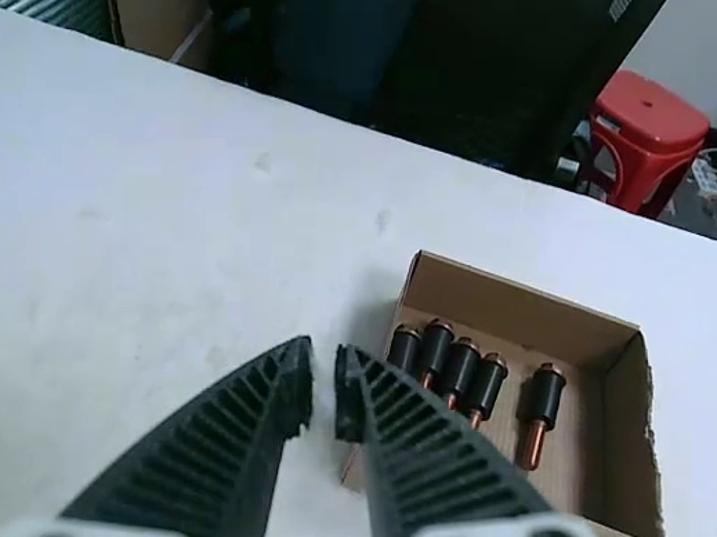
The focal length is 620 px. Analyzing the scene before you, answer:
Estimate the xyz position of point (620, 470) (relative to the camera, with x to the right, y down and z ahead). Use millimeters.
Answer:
(147, 113, 354)

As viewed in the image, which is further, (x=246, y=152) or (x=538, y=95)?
(x=538, y=95)

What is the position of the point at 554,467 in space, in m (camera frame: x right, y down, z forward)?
(0.113, 0.114, 0.363)

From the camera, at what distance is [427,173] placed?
1.736ft

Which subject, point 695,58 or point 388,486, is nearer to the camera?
point 388,486

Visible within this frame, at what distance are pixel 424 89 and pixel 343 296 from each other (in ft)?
1.38

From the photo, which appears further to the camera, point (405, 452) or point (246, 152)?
point (246, 152)

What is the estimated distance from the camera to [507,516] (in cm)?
8.5

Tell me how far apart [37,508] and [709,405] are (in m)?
0.40

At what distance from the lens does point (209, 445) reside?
0.325ft

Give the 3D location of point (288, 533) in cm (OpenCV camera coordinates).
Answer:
(-3.5, 13.1, 31.0)

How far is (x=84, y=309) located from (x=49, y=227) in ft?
0.25

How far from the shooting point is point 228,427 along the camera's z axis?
0.11m

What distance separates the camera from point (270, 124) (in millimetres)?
532

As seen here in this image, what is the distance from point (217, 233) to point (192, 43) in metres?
1.41

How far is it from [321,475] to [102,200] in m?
0.25

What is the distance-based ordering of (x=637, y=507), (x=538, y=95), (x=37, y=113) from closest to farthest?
1. (x=637, y=507)
2. (x=37, y=113)
3. (x=538, y=95)

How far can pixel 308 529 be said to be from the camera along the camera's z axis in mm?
313

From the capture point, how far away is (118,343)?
0.36 metres

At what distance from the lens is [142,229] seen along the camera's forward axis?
425 mm

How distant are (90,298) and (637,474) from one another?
32.8 cm

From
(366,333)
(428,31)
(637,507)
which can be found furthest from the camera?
(428,31)

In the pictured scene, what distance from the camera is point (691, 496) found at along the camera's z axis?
0.37m
